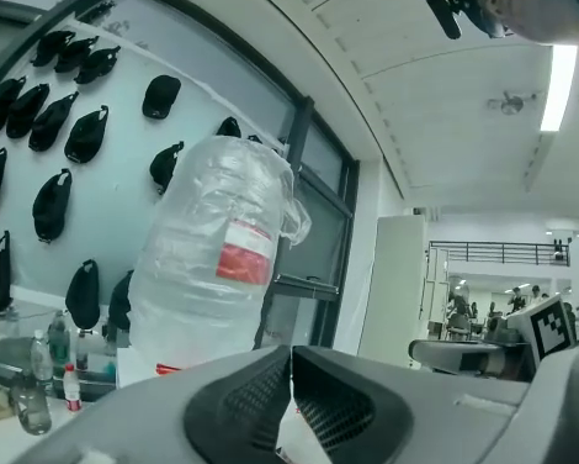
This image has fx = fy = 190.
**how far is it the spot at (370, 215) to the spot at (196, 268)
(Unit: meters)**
1.81 m

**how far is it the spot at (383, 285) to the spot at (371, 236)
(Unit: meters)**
0.48 m

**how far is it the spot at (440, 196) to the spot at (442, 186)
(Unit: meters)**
0.17 m

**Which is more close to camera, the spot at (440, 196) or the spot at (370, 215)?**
the spot at (370, 215)

